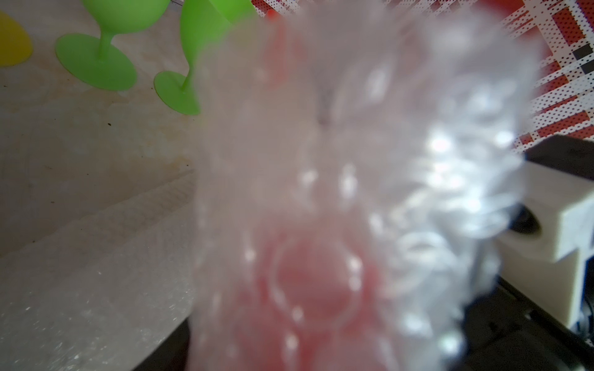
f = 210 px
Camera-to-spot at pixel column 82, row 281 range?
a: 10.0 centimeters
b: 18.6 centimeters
b

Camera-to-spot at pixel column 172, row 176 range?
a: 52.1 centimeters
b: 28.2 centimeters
b

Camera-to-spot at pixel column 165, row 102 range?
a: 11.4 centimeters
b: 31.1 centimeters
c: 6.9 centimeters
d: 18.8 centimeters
b

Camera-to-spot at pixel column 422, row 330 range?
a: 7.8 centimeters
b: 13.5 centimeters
b

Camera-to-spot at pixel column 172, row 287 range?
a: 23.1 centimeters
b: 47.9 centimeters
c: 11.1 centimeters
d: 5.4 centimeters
a

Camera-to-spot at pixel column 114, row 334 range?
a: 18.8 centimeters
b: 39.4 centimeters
a

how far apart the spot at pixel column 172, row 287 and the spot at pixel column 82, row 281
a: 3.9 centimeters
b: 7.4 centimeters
b

